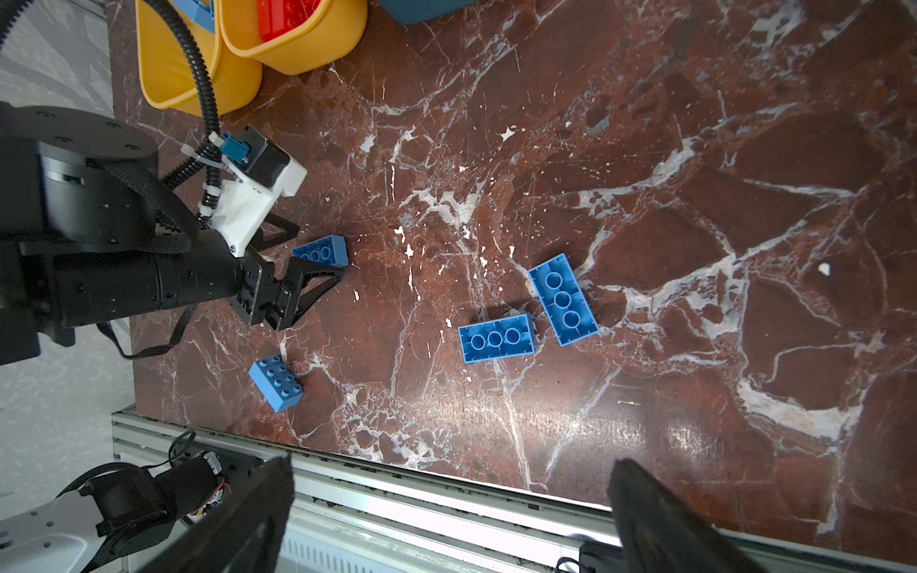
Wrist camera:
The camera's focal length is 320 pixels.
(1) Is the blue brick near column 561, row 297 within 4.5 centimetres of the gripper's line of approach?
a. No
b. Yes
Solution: a.
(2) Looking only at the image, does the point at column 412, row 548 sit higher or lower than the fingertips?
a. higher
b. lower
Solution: b.
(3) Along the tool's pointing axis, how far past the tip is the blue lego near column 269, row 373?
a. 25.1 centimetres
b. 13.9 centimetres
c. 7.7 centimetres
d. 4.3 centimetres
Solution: a.
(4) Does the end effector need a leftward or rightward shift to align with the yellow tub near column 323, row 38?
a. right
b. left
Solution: b.
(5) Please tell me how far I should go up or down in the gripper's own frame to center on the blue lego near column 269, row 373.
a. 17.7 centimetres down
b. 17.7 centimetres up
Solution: a.
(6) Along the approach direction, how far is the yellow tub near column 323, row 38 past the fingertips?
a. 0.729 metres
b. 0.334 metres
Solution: b.
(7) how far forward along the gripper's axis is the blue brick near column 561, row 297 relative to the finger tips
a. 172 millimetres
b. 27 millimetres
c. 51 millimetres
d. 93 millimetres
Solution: a.
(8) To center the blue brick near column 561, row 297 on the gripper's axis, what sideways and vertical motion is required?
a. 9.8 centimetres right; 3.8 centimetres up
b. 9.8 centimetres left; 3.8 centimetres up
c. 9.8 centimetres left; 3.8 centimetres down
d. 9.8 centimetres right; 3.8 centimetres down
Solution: d.
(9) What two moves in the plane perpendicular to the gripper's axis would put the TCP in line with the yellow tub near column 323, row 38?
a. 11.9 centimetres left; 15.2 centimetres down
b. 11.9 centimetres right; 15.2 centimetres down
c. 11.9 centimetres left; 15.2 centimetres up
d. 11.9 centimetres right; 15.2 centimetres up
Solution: c.
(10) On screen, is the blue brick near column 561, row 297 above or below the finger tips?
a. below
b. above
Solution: b.
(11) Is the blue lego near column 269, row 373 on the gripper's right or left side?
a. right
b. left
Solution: b.
